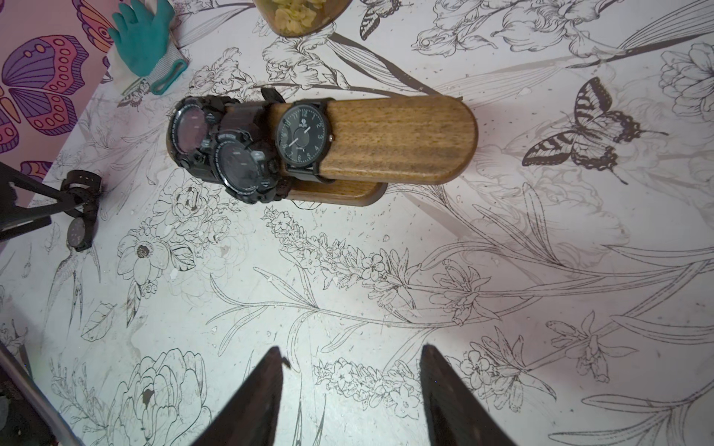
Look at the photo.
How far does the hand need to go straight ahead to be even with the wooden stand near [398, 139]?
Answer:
9.6 centimetres
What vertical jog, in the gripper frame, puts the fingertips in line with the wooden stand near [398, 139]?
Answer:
6.0 centimetres up
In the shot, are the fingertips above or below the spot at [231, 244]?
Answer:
below
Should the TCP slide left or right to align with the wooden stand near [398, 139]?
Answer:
right
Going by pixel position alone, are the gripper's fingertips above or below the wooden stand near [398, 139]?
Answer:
below
